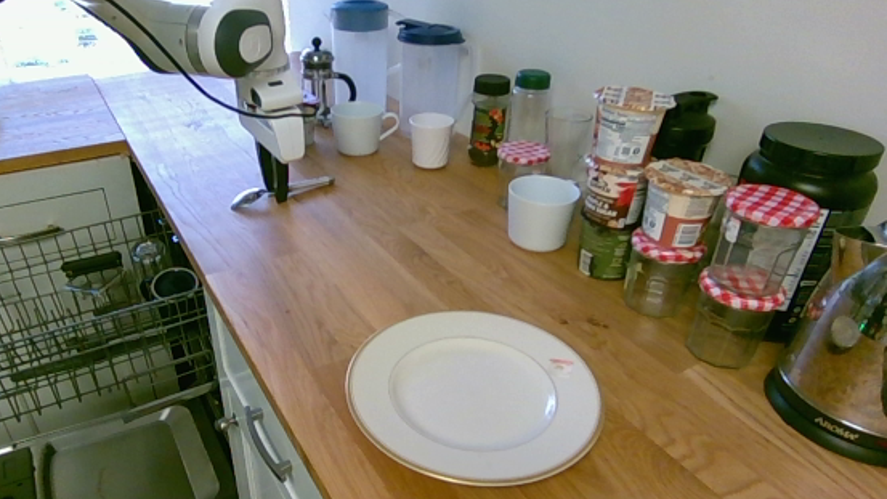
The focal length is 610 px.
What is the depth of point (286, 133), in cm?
88.9
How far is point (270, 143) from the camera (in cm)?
93.2
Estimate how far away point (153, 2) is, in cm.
80.8
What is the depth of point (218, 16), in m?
0.77
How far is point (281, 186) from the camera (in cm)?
99.4
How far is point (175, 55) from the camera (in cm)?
80.9
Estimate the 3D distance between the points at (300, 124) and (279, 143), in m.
0.04
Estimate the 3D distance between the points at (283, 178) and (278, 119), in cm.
12.5
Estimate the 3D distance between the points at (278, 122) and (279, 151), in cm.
4.2
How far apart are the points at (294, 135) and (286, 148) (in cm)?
2.2
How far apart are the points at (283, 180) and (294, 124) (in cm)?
12.1
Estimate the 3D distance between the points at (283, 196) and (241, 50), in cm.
26.9
